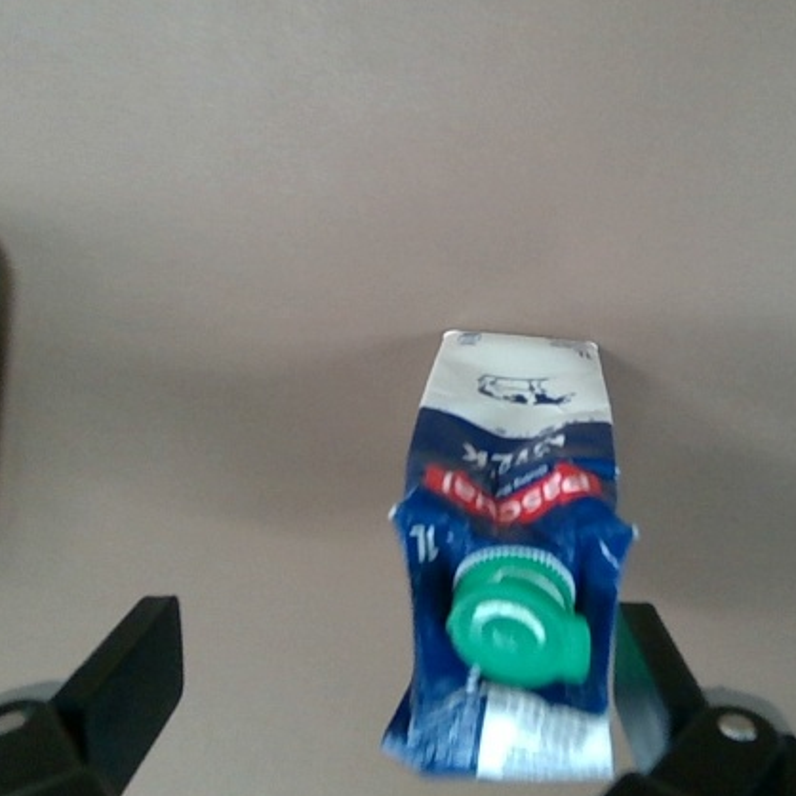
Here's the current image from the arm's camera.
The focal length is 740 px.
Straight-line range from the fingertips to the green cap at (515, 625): 24 mm.
